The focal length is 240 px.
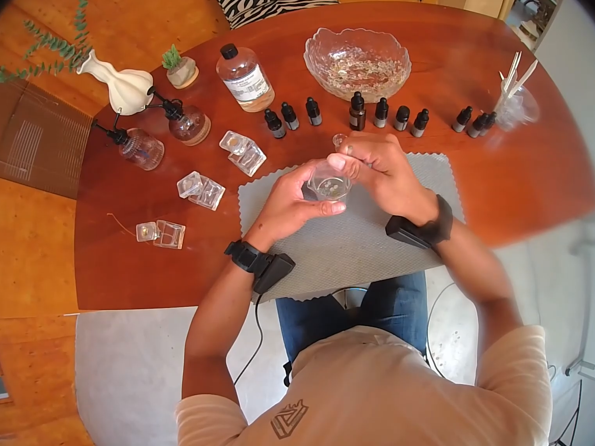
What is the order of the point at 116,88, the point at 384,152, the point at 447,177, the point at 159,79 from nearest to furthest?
the point at 384,152 < the point at 447,177 < the point at 116,88 < the point at 159,79

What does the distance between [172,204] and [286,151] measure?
0.879 feet

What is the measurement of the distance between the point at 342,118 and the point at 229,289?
0.365 m

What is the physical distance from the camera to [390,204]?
242 mm

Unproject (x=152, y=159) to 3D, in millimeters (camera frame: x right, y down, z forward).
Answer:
(-332, -152, 469)

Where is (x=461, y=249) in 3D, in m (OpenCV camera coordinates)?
(0.222, 0.031, 0.268)

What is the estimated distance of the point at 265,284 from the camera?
0.356 meters

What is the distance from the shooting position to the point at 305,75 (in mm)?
434

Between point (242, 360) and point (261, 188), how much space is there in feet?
3.428

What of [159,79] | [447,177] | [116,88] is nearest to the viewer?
[447,177]

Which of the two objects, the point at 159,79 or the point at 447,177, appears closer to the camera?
the point at 447,177

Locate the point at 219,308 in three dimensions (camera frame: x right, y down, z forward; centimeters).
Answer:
(-11.7, 12.7, 33.0)

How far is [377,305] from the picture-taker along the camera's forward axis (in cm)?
58.2

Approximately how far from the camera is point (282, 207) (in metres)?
0.326

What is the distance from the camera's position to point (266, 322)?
1.094 meters

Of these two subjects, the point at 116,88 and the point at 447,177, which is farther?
the point at 116,88

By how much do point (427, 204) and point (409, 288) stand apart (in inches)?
15.22

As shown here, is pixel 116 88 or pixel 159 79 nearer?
pixel 116 88

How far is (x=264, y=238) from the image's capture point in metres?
0.329

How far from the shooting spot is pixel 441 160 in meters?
0.355

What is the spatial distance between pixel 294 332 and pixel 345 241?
1.104 ft

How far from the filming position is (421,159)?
365mm

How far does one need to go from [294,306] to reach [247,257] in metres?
0.317
